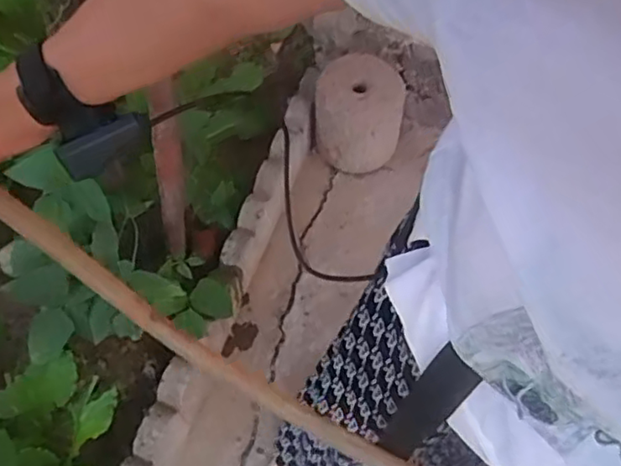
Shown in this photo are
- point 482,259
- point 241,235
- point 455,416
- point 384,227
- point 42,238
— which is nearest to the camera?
point 482,259

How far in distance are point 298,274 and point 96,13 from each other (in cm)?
103.9

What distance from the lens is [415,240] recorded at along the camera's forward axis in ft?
1.476

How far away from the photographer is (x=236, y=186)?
139.7 cm

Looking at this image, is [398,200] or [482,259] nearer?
[482,259]

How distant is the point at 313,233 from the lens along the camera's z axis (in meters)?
1.475

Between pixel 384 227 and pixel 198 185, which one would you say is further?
pixel 384 227

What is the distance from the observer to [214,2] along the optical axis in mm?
379

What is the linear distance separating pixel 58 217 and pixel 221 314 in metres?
0.355

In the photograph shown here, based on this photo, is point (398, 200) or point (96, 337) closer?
point (96, 337)

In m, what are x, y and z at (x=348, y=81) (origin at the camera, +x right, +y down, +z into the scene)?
(0.088, -0.346, 1.424)

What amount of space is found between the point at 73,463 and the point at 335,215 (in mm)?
764

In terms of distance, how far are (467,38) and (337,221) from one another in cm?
123.7

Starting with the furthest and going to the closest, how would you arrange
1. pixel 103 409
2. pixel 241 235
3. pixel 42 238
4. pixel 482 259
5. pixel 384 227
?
pixel 384 227 → pixel 241 235 → pixel 103 409 → pixel 42 238 → pixel 482 259

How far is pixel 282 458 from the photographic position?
1.164 m

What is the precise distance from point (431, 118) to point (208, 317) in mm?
840

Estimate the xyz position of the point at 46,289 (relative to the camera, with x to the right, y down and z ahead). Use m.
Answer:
(-0.455, 0.097, 1.073)

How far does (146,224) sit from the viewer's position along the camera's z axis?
1.328 meters

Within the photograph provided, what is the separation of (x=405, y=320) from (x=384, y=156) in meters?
1.133

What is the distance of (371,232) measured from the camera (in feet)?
4.825

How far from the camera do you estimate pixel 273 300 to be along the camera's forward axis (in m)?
1.396

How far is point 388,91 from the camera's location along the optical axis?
54.49 inches

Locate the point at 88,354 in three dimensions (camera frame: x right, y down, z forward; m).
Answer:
(-0.448, 0.245, 1.258)
